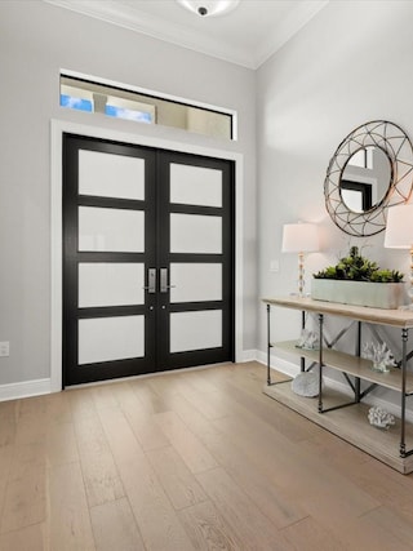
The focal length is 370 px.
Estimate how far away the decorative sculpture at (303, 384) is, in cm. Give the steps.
Edge pixels: (290, 384), (319, 384)
True size ≈ 22.6 cm
Size in the image = 319 - 290 = 29 px
Depth = focal length × true size / size in the image = 370 × 22.6 / 29 = 288.3 cm
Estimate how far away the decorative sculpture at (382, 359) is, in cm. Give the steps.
Edge pixels: (368, 342), (389, 371)
True size ≈ 23.2 cm
Size in the image = √((389 - 368)² + (371 - 342)²) = 36 px
Depth = focal length × true size / size in the image = 370 × 23.2 / 36 = 238.4 cm
